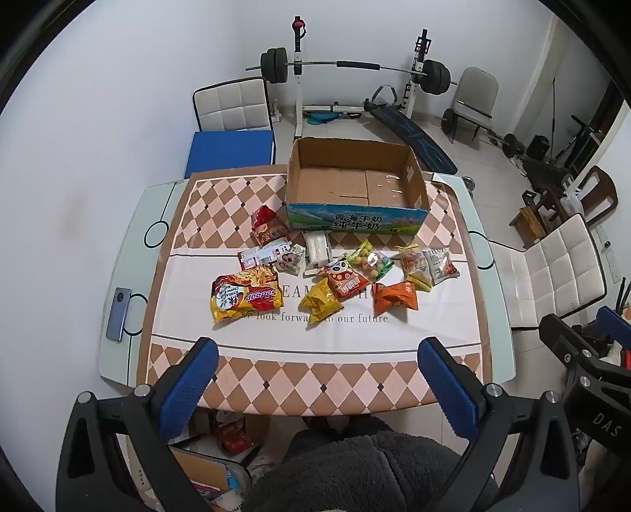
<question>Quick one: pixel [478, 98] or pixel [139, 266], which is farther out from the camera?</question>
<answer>pixel [478, 98]</answer>
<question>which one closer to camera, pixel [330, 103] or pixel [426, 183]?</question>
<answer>pixel [426, 183]</answer>
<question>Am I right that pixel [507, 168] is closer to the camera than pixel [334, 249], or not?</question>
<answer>no</answer>
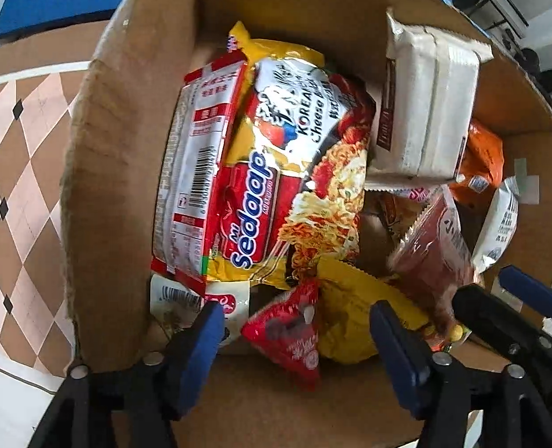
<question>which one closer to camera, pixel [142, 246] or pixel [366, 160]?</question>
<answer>pixel [142, 246]</answer>
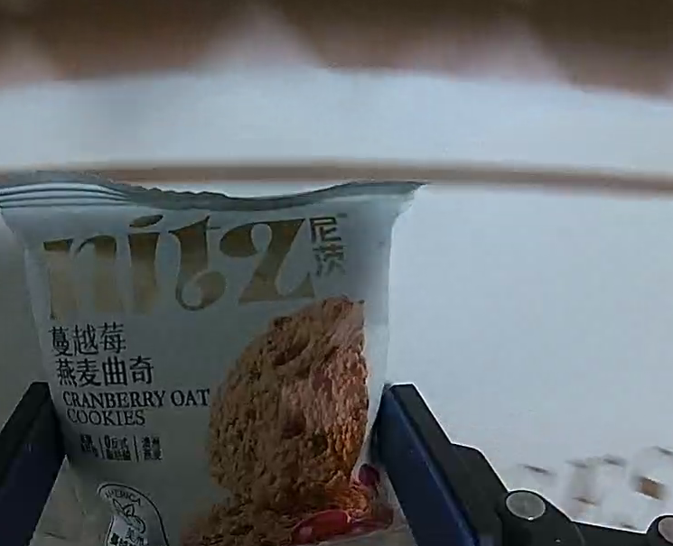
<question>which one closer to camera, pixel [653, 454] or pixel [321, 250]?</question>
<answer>pixel [321, 250]</answer>
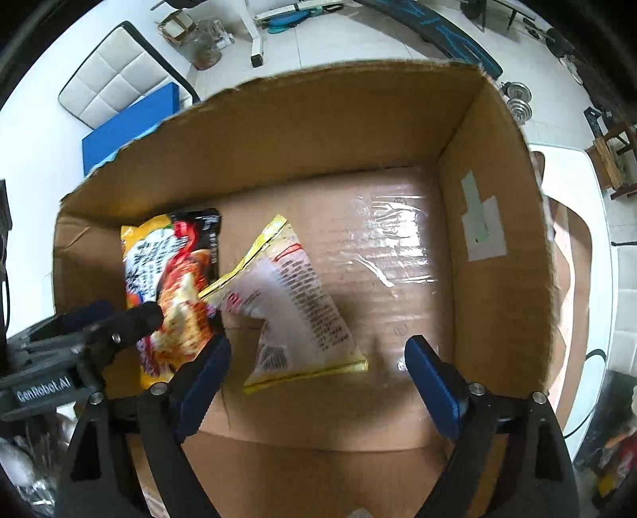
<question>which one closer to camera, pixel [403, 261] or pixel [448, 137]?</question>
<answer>pixel [448, 137]</answer>
